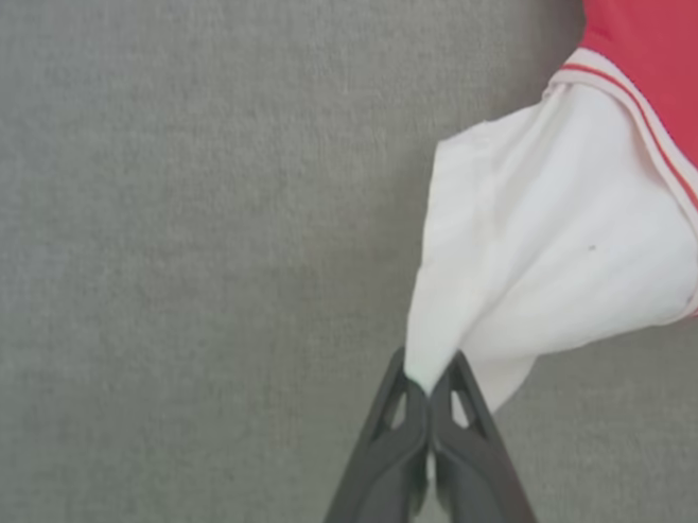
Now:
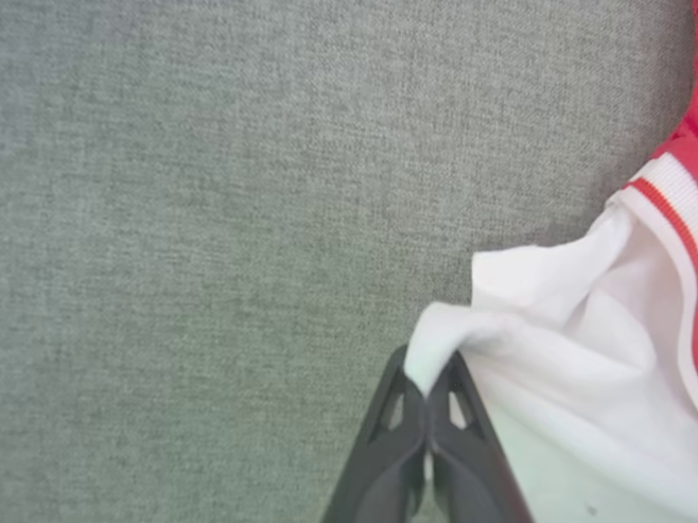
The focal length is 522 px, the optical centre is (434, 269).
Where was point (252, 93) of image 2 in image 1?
[370, 363]
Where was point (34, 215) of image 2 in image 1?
[247, 467]
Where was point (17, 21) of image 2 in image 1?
[224, 347]
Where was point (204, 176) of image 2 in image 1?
[347, 422]
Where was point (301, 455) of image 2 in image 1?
out of view
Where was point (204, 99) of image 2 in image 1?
[341, 373]
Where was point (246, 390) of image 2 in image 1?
out of view
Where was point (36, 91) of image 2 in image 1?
[241, 388]
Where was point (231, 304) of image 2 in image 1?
hidden
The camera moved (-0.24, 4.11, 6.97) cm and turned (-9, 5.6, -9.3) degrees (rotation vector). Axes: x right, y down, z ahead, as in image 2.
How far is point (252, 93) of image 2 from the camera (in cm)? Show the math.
Same point in image 1: (370, 363)
Lens distortion: small
Without the rotation = (370, 363) rotated by (9, -5.6, 9.3) degrees = (311, 266)
Shift in y = 266 - 93 = 173 px
Pixels from centre = 266 - 269 = -3 px
Depth = (focal length * move down - pixels from centre * move ahead) / shift = (522 * 4.11 - (-3) * 6.97) / 173 = (2145.42 - (-20.91)) / 173 = 2166.33 / 173 = 12.5 cm
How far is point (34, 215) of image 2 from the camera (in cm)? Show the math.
Same point in image 1: (247, 467)
Lens distortion: too large to triangulate
Depth by eye ≈ 11.6 cm
